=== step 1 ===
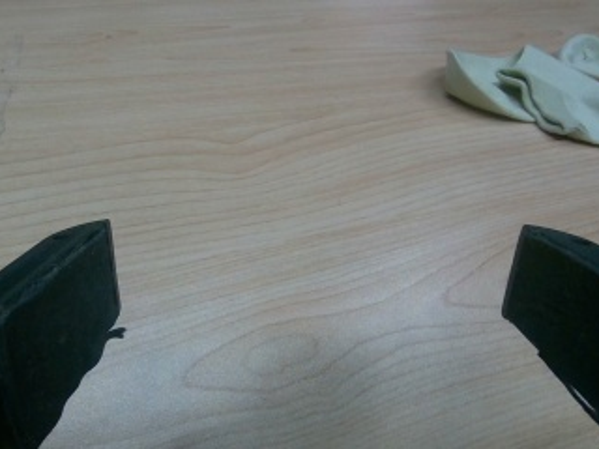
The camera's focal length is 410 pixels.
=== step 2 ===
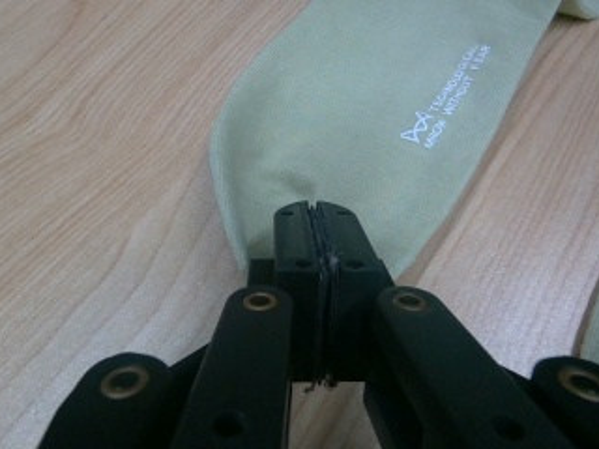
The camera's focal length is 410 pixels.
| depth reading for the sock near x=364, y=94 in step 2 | 4.8 in |
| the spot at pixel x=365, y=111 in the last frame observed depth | 4.7 in |
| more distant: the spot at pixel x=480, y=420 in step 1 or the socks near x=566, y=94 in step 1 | the socks near x=566, y=94 in step 1 |
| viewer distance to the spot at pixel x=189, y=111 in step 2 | 5.4 in |
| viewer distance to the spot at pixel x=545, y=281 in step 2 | 4.4 in |
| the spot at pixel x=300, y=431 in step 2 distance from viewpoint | 3.8 in |
